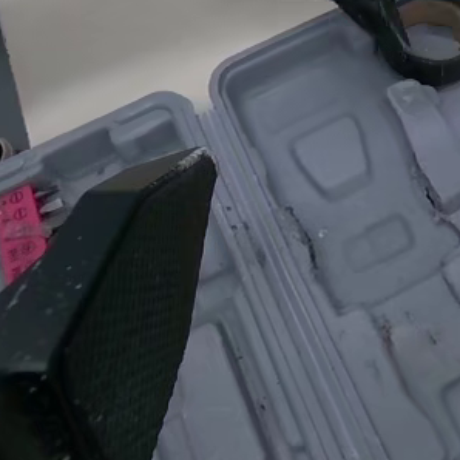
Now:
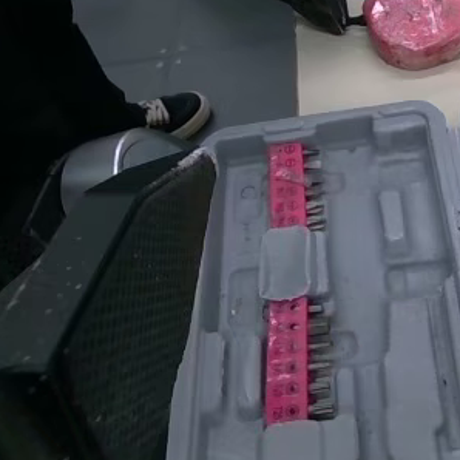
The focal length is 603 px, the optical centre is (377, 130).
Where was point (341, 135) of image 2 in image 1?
[80, 159]
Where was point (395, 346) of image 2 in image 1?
[192, 390]
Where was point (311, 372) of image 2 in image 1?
hidden
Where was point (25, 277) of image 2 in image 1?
on the gripper
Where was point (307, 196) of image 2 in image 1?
hidden
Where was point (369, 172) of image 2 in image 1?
hidden
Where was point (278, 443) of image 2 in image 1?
out of view
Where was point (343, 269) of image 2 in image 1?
hidden
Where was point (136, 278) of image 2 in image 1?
on the gripper
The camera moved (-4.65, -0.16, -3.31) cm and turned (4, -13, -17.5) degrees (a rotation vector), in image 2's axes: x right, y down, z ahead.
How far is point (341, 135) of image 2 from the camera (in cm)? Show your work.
In image 1: (80, 159)
Lens distortion: small
With the camera's turn undone = (80, 159) rotated by (-4, 13, 17.5) degrees = (232, 133)
Shift in x = 232 − 341 = -109 px
Pixels from centre = 232 − 377 = -145 px
Depth = (focal length × move right − pixels from centre × move ahead) / shift = (603 × (-4.65) − (-145) × (-3.31)) / (-109) = (-2803.95 − 479.95) / (-109) = -3283.9 / (-109) = 30.1 cm
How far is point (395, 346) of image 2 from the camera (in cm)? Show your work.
In image 1: (192, 390)
Lens distortion: small
With the camera's turn undone = (192, 390) rotated by (-4, 13, 17.5) degrees = (256, 378)
Shift in x = 256 − 395 = -139 px
Pixels from centre = 256 − 377 = -121 px
Depth = (focal length × move right − pixels from centre × move ahead) / shift = (603 × (-4.65) − (-121) × (-3.31)) / (-139) = (-2803.95 − 400.51) / (-139) = -3204.46 / (-139) = 23.1 cm
